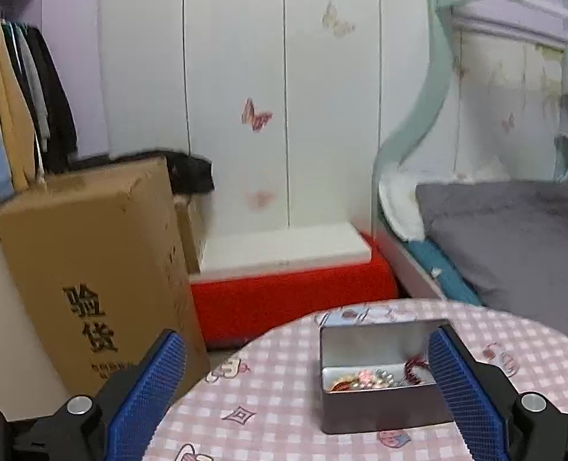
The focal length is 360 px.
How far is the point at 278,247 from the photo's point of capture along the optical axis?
139.7 cm

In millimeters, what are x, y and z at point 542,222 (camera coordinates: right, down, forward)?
(958, -33, 1094)

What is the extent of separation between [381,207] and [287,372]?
45.53 inches

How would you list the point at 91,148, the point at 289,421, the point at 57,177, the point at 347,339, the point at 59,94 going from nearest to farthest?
1. the point at 289,421
2. the point at 347,339
3. the point at 57,177
4. the point at 59,94
5. the point at 91,148

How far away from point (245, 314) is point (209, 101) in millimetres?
820

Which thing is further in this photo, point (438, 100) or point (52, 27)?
point (438, 100)

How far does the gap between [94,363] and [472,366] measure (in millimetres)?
1067

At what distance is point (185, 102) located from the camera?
131.8cm

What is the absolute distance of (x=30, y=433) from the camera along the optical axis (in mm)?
62

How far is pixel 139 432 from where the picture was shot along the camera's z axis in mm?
77

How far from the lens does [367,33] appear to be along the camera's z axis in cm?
127.7

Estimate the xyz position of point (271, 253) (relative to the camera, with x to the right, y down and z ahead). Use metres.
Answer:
(-0.047, 0.084, 1.353)

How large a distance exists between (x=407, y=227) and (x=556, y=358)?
39.22 inches

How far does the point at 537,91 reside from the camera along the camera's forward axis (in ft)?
4.589

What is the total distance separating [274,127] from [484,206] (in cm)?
87.9

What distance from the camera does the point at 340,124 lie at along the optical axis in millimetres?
1421

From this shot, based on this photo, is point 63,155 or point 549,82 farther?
point 549,82

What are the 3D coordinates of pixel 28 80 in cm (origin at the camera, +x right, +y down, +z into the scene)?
(-86.1, -49.6, 90.3)

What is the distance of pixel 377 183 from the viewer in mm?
1501

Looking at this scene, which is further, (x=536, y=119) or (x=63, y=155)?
(x=536, y=119)

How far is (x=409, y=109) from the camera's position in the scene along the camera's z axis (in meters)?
1.414

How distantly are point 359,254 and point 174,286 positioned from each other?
68.6 cm

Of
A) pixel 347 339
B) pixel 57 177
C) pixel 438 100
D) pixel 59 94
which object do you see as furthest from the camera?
pixel 438 100
